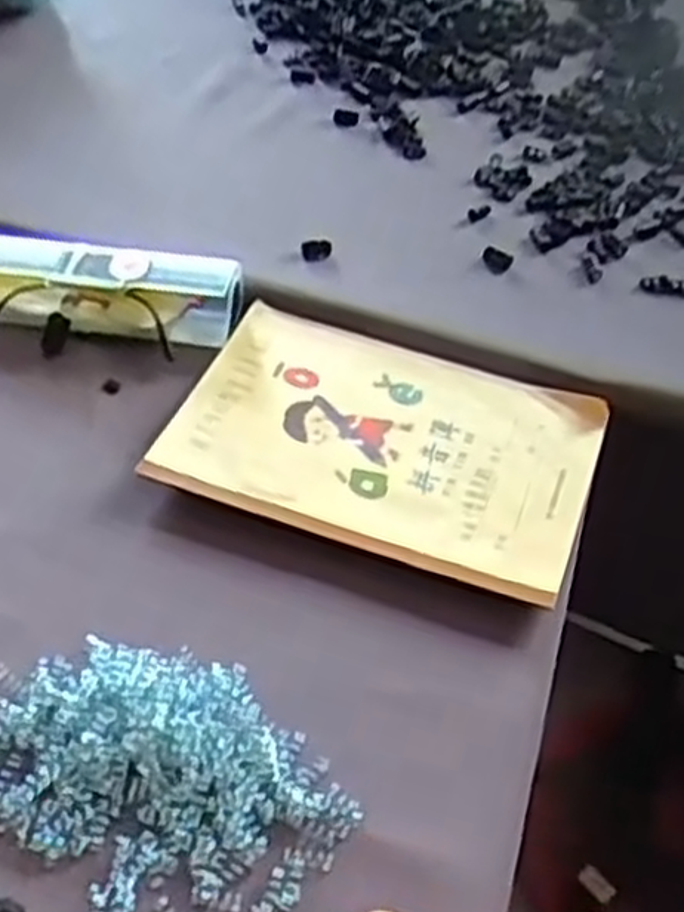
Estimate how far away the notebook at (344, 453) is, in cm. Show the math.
Opposite edges: (192, 386), (585, 510)
Real span ≈ 21.1 cm
Apparent span = √((585 − 192)² + (510 − 386)²) = 412 px
Focal length ≈ 1100 px
Depth = focal length × real span ÷ apparent span = 1100 × 21.1 ÷ 412 = 56.3 cm
